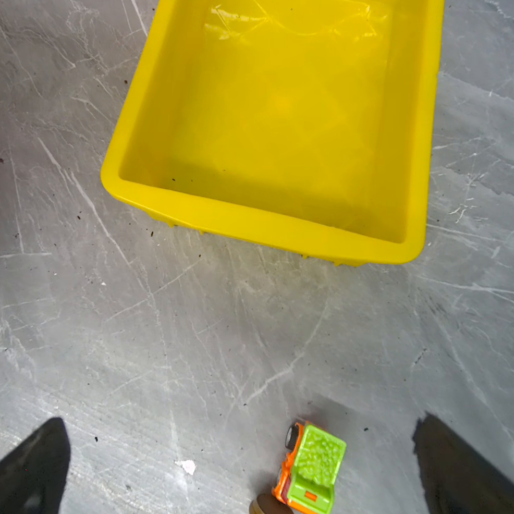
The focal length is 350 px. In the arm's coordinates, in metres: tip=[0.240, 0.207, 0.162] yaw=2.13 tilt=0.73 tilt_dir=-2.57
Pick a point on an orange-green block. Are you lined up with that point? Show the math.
Orange-green block: at (310, 468)
Where the gripper would land if it went straight down: (248, 381)
Gap right in the image ≈ 0.037 m
Gap up in the image ≈ -0.041 m
Image right, in the arm's axes = (cos(yaw), sin(yaw)) = (cos(2.13), sin(2.13)) = (-0.531, 0.848)
Image up, in the arm's axes = (-sin(yaw), cos(yaw)) = (-0.848, -0.531)
Move = gap right * image right + gap up * image up = 0.037 * (-0.531, 0.848) + (-0.041) * (-0.848, -0.531) = (0.015, 0.053) m
Target = tip + move = (0.240, 0.207) + (0.015, 0.053) = (0.255, 0.260) m
Length of the move = sqrt(0.015^2 + 0.053^2) = 0.055 m
Lined up (within 0.02 m)? 0.055 >= 0.02, so no
